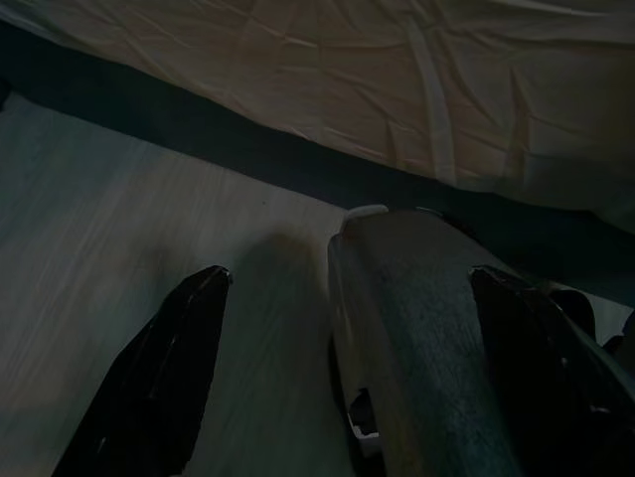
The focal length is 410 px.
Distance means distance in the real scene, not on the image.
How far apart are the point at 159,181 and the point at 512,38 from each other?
0.49 m

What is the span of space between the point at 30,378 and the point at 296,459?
13.78 inches

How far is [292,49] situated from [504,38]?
0.14 metres

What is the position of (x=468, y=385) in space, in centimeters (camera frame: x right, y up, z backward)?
(3.9, -3.8, -10.5)

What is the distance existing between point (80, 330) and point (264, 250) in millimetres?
259

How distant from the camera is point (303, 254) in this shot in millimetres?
557

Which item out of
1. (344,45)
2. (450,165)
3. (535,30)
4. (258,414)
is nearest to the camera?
(535,30)

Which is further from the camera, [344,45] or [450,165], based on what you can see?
[450,165]

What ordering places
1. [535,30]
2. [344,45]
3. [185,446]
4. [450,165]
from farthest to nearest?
[450,165], [344,45], [535,30], [185,446]

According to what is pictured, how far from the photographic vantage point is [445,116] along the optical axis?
281mm

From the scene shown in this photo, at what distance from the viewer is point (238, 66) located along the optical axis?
31.1cm

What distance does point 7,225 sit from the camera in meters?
0.57

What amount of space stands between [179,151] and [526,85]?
1.435 feet

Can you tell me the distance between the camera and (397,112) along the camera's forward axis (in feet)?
0.96

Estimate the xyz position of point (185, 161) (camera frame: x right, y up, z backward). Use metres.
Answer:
(-0.190, 0.111, -0.584)

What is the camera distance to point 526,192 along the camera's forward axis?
31.9cm

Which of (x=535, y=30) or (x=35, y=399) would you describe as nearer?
(x=535, y=30)

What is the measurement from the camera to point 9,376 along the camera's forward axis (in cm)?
51.2

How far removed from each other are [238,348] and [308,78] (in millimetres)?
358

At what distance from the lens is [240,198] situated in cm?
58.3

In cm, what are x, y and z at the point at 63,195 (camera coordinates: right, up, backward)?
(-36.0, 6.1, -57.2)

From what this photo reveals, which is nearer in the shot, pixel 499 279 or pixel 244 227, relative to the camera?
pixel 499 279

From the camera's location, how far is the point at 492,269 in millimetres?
103
